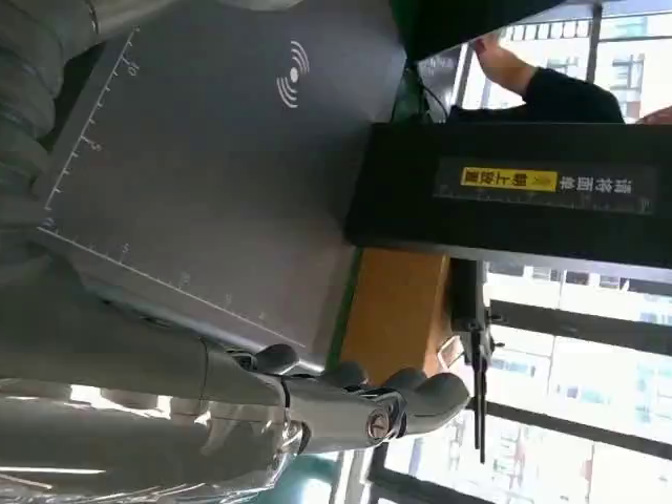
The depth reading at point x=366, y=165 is 511 mm.
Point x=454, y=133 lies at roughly 481 mm from the camera.
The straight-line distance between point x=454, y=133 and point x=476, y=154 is 37 mm.
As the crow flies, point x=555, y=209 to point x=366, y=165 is 203 mm.
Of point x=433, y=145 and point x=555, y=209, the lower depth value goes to point x=555, y=209.
